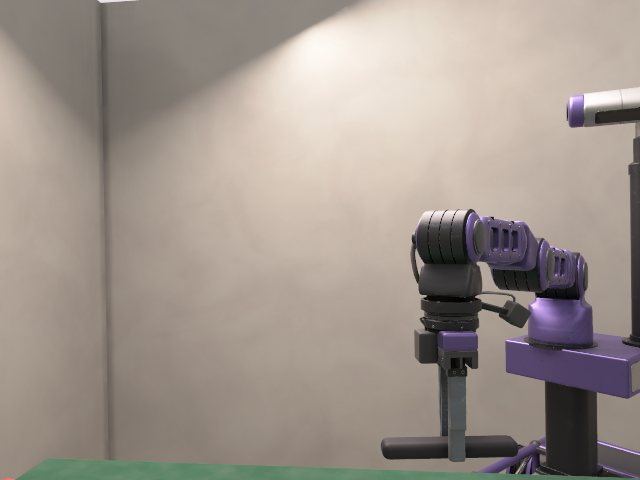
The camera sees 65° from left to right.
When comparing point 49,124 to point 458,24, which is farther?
point 458,24

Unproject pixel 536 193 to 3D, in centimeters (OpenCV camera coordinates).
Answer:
(88.1, -18.9, 205.0)

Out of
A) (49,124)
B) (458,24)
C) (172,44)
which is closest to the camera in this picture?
(49,124)

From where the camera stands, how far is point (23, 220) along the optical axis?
5.681 feet

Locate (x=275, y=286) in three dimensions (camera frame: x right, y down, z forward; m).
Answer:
(-0.192, 0.200, 2.170)

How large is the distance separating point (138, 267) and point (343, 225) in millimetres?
929

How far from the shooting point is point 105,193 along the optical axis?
2250 millimetres

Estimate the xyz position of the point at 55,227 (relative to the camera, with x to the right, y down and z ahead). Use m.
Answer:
(-1.000, -0.047, 1.905)

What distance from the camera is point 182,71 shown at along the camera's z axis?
2.207 meters

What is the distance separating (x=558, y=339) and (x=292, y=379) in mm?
1288

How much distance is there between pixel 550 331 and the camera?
3.701ft

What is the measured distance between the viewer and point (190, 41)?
2203 millimetres

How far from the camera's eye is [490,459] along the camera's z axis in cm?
207.8

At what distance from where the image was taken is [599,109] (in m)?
1.092

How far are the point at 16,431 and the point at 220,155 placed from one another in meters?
1.269

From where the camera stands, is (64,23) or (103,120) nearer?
(64,23)

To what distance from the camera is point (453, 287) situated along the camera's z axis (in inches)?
22.25

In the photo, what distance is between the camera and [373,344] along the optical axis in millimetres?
2126

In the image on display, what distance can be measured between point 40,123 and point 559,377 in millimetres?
1848

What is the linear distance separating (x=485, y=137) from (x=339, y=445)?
1.429 meters

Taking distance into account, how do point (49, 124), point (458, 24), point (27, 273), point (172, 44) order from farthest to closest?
point (172, 44), point (458, 24), point (49, 124), point (27, 273)

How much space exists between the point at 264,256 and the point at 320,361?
1.670 feet
